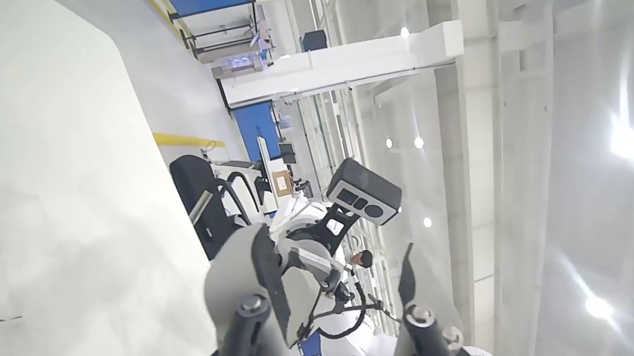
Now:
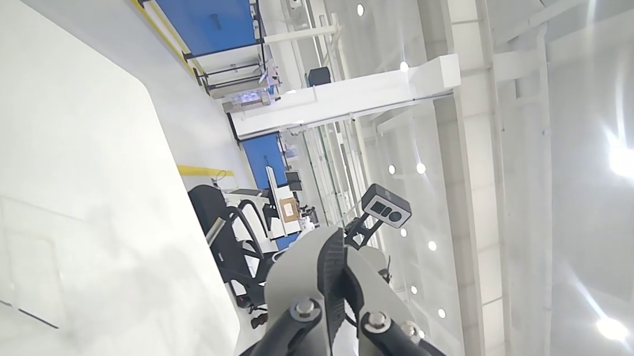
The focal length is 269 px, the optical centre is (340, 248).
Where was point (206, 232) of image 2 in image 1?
[191, 207]
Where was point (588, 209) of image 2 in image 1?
[586, 189]
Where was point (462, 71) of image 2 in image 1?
[466, 39]
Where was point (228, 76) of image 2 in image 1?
[217, 38]
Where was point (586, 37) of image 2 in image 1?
[595, 10]
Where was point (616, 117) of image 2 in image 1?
[619, 95]
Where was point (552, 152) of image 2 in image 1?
[554, 129]
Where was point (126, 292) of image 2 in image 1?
[88, 275]
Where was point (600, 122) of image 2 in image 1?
[602, 100]
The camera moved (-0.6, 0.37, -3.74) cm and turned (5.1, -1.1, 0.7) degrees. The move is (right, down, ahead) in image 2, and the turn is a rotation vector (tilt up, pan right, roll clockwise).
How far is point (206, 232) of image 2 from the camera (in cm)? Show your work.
In image 1: (191, 207)
Lens distortion: small
Corrected for the turn = (191, 207) rotated by (-5.1, 1.1, -0.7) degrees = (199, 233)
Parallax in x = 199 - 206 = -7 px, too small to triangulate
Estimated depth ~ 110.4 cm
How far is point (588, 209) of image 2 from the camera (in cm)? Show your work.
In image 1: (586, 189)
Lens distortion: too large to triangulate
Estimated depth ~ 273.2 cm
